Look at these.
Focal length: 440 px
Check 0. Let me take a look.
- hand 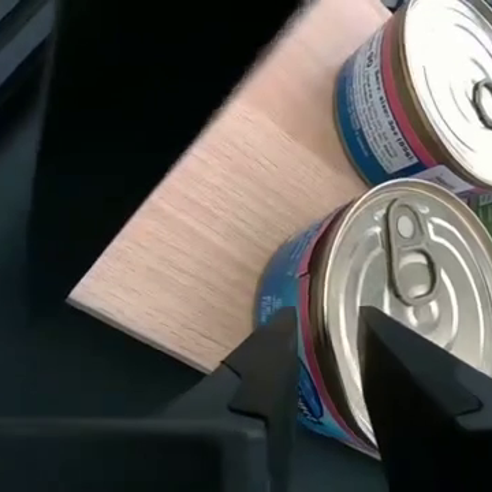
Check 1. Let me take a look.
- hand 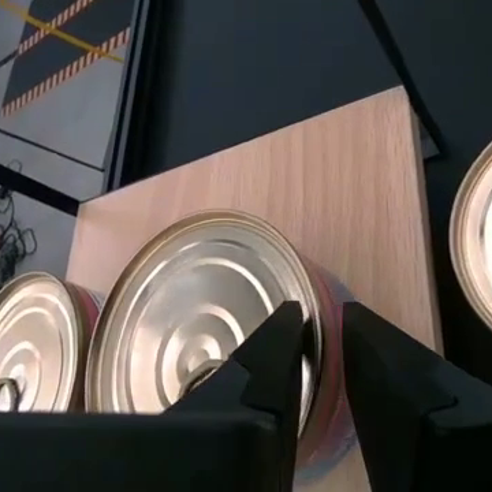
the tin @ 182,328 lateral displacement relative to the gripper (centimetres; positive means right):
-4
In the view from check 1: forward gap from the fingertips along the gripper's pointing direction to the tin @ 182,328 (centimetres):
2
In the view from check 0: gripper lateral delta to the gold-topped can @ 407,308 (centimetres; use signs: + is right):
3
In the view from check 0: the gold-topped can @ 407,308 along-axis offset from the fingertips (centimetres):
3
